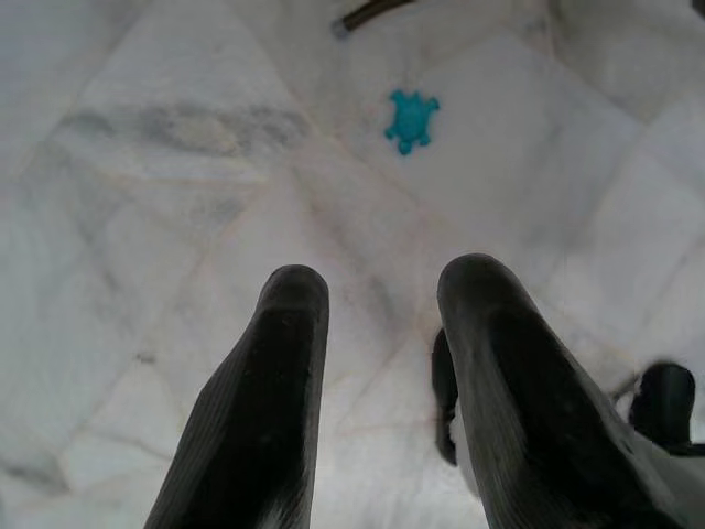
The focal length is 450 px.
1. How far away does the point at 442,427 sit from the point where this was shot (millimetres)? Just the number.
645
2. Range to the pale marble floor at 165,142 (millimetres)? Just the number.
692
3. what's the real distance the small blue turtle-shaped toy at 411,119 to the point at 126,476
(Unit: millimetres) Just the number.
680
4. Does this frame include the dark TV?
Nope
